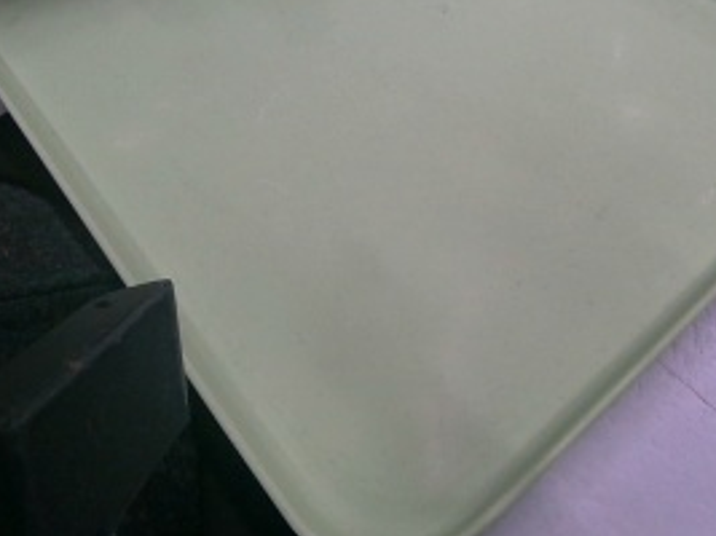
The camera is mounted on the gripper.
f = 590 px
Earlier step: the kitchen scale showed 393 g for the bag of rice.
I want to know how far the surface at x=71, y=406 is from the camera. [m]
~0.066 metres

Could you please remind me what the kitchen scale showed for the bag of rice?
The kitchen scale showed 393 g for the bag of rice.

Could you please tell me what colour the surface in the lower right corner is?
Pale purple

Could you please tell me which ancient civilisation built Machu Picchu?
The Inca

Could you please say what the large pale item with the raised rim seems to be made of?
It seems to be made of smooth, slightly glossy plastic, though that is hard to confirm by eye.

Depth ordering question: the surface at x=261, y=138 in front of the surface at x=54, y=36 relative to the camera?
Yes

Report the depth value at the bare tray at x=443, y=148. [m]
~0.224 metres

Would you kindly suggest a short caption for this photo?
Close view of an empty pale tray

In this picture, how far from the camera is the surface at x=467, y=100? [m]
~0.233 metres

